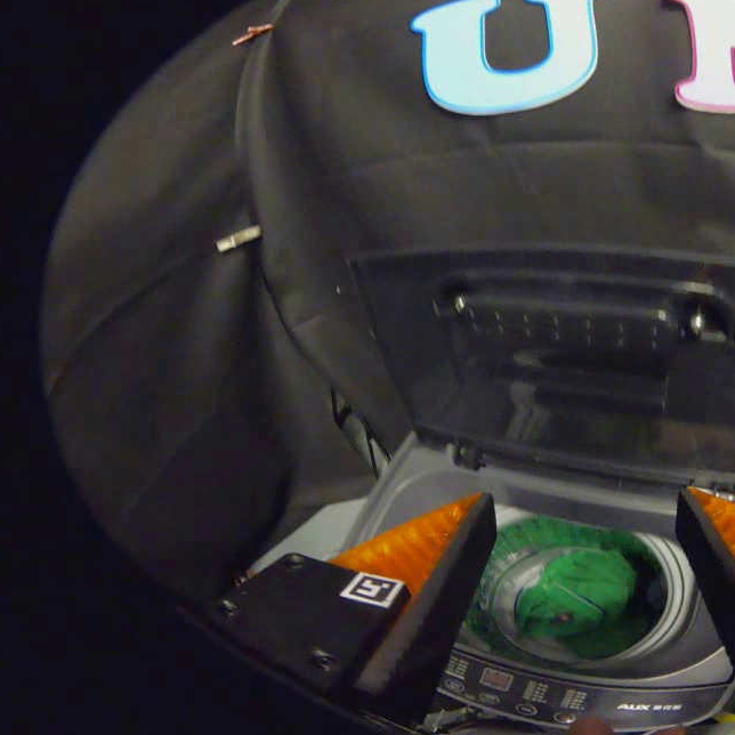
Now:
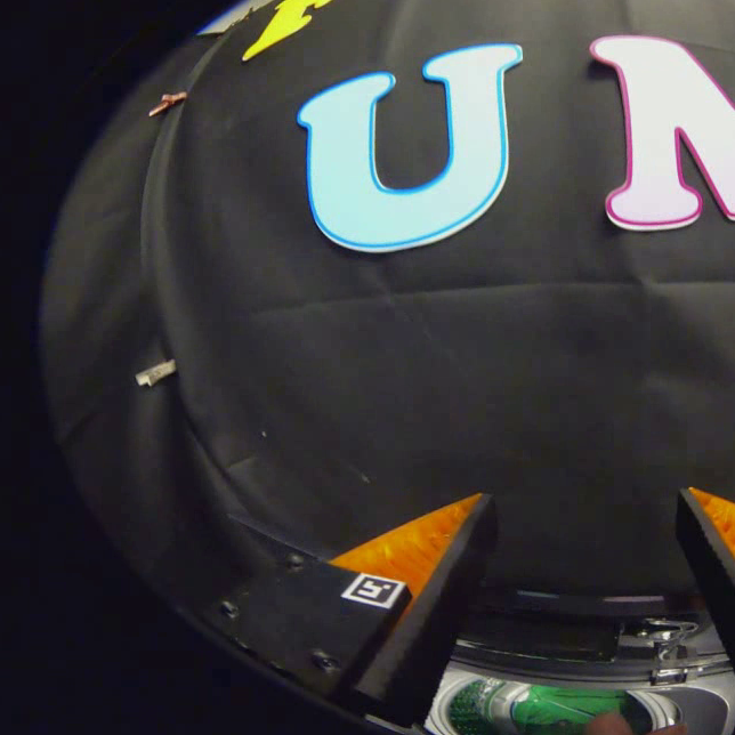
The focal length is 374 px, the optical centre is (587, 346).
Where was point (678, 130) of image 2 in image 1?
[733, 48]
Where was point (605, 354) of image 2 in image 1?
[666, 205]
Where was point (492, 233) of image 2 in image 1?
[581, 104]
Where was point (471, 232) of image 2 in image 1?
[565, 102]
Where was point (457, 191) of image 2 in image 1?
[554, 73]
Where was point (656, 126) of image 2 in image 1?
[716, 43]
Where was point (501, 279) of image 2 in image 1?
[587, 138]
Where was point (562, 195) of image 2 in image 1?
[640, 81]
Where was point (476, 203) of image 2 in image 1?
[570, 83]
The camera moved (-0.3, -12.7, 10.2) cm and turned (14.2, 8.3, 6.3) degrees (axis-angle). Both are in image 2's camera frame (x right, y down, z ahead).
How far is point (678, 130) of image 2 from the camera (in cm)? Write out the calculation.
Same point in image 1: (733, 48)
Lens distortion: too large to triangulate
Depth ~ 37.4 cm
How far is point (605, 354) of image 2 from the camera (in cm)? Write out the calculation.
Same point in image 1: (666, 205)
Lens distortion: too large to triangulate
Depth ~ 47.3 cm
